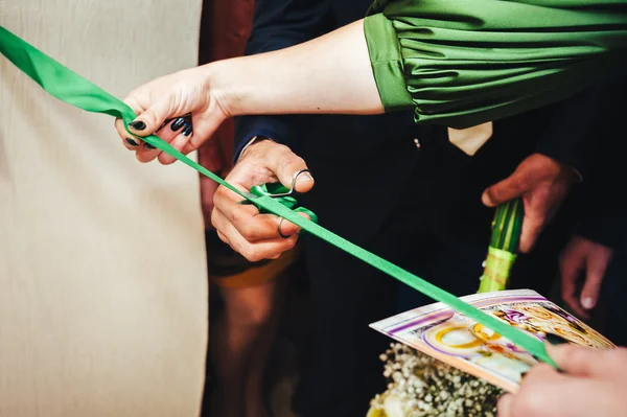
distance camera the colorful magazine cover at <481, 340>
about 56.0 cm
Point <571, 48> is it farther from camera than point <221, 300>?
no
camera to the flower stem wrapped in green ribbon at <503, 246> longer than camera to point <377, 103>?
yes
